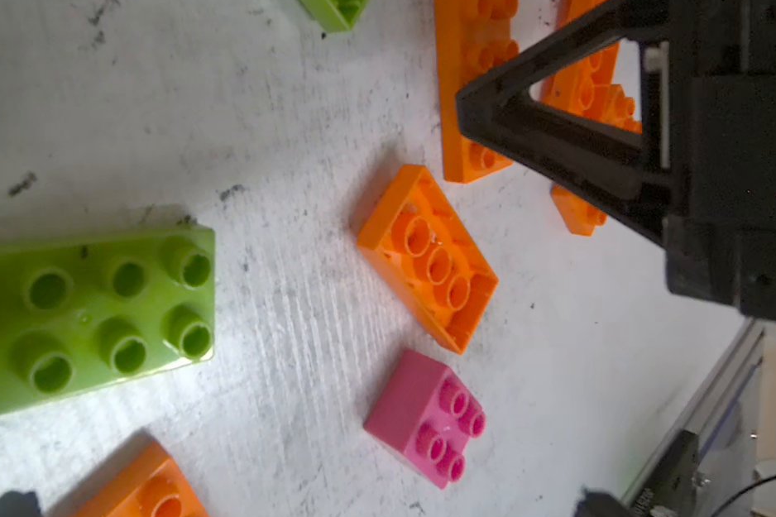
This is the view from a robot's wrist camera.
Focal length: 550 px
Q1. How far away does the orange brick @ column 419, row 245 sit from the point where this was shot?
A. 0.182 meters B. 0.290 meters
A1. A.

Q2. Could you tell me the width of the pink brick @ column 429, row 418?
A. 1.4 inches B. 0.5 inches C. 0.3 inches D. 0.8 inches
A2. A.

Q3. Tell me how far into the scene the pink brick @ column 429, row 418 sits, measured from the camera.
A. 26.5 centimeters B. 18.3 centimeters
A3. B.

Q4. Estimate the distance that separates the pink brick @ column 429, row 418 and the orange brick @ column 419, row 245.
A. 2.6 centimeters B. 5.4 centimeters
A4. B.

